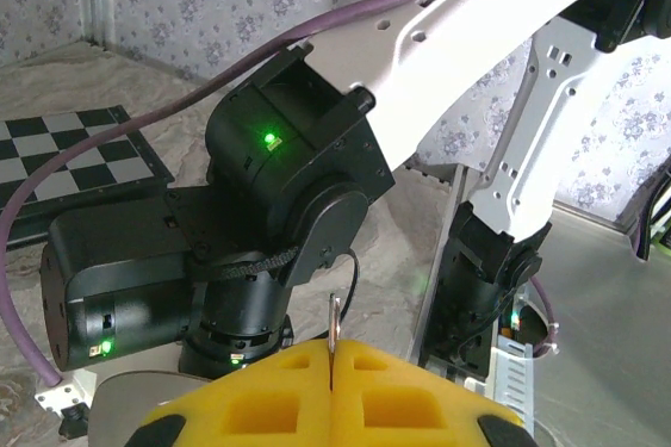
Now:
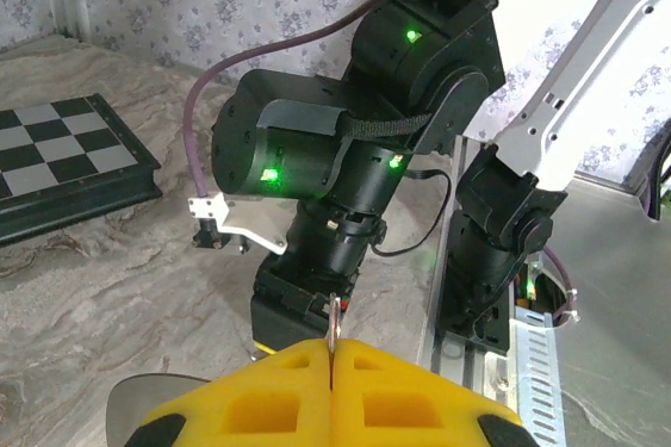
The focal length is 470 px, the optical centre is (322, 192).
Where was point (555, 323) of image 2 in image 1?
[535, 354]
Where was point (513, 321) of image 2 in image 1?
[494, 349]
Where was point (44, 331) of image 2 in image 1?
hidden
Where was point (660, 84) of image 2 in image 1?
[655, 130]
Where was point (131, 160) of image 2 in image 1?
[147, 172]
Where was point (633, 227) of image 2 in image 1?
[620, 265]
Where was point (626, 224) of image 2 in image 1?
[614, 262]
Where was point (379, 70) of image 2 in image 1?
moved
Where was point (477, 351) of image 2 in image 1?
[457, 375]
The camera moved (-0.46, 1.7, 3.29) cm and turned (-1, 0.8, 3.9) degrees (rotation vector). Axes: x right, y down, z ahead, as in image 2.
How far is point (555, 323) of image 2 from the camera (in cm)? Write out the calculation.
Same point in image 1: (535, 354)
Lens distortion: small
Without the rotation = (535, 354) rotated by (1, -0.8, -3.9) degrees = (536, 329)
Parallax in x = 536 - 555 = -19 px
Pixels from centre = 536 - 322 = 214 px
Depth = (focal length × move right - pixels from centre × move ahead) / parallax = (470 × (-0.46) - 214 × 3.29) / (-19) = (-216.2 - 704.06) / (-19) = -920.26 / (-19) = 48.4 cm
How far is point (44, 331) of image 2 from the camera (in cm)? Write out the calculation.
Same point in image 1: hidden, so can't triangulate
Estimated depth ≈ 37.8 cm
